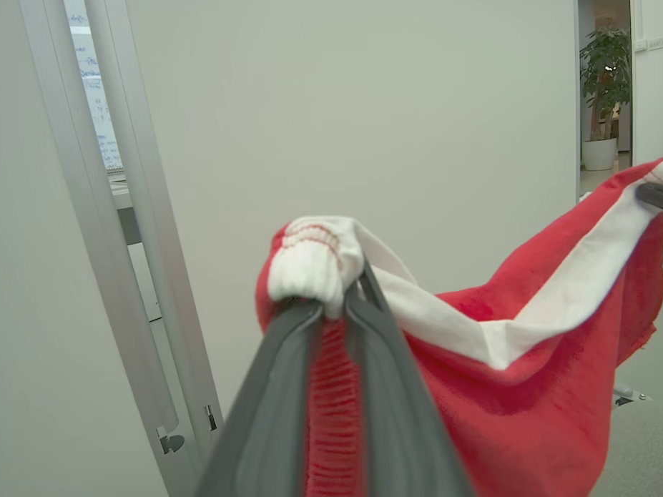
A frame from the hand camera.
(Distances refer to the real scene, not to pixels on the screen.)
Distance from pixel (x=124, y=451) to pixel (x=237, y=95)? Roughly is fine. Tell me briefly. About 0.41 meters, straight-line.
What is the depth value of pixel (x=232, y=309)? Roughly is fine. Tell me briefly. Roughly 0.41 meters.
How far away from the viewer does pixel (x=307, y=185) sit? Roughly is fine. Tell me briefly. 0.45 meters, roughly.
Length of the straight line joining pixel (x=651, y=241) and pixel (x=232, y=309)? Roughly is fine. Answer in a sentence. They're about 0.38 meters apart.
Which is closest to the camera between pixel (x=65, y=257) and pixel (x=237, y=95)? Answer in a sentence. Pixel (x=65, y=257) sits closer.
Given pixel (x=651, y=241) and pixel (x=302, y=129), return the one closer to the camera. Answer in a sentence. It looks like pixel (x=651, y=241) is nearer.
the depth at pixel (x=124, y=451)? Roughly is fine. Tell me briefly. About 0.36 meters from the camera.
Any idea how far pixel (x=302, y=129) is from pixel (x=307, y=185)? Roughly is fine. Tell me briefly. Around 0.07 meters.
